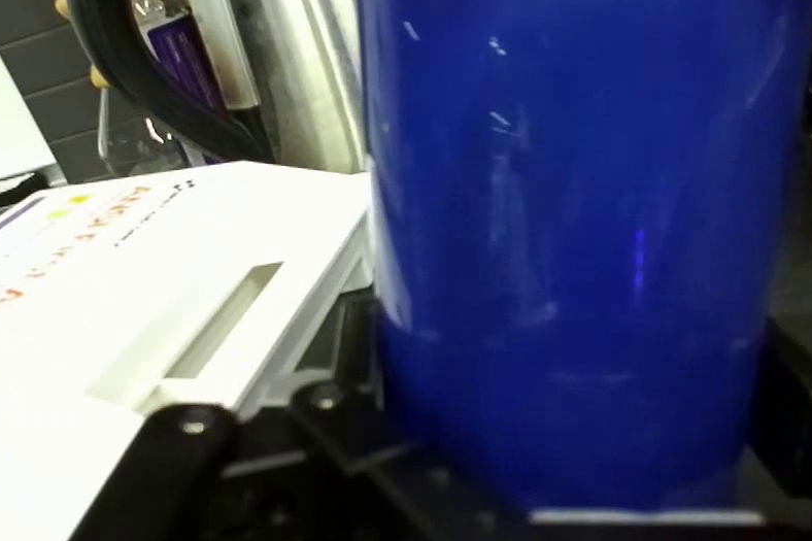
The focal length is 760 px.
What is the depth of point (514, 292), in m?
0.112
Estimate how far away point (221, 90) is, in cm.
46.1
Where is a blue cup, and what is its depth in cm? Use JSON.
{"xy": [589, 13], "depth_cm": 9.5}
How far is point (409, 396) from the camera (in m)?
0.130
